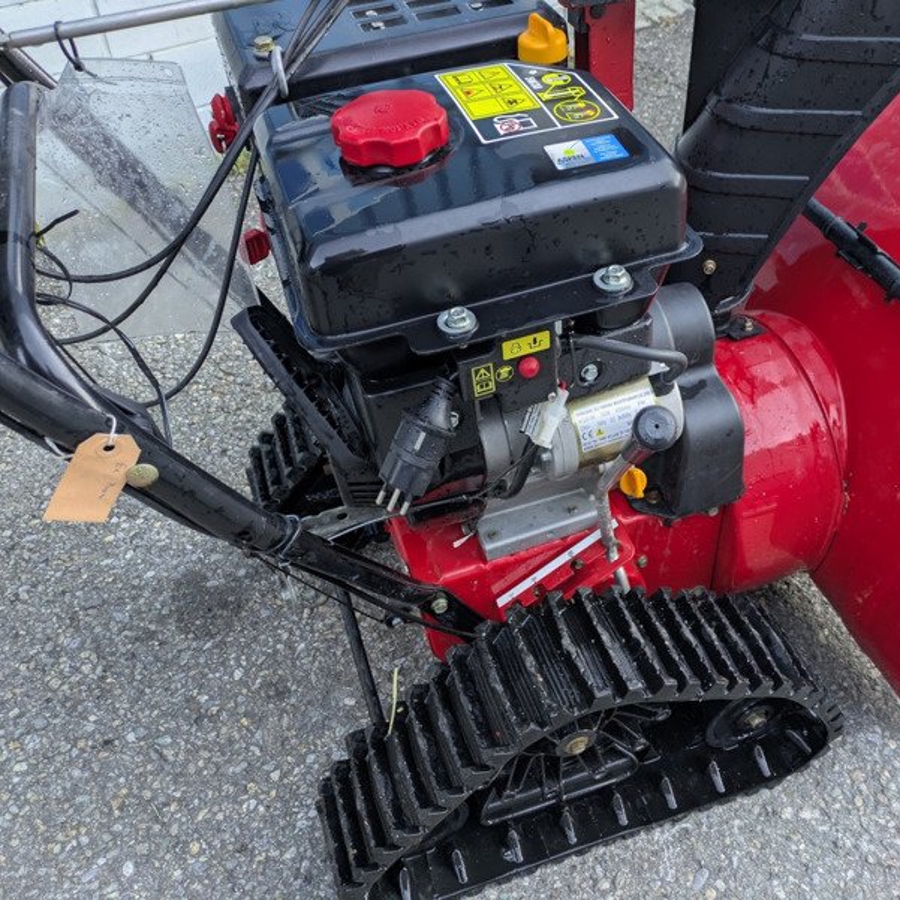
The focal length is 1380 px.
The range from the camera to the cardboard hang tag at (93,479) is 913 mm.
The range from the camera to the black engine cover at (469,210) is 957 mm.
The range from the camera to the engine is 989 mm.
The range from the camera to the red fuel cap at (390,128) is 969 mm.
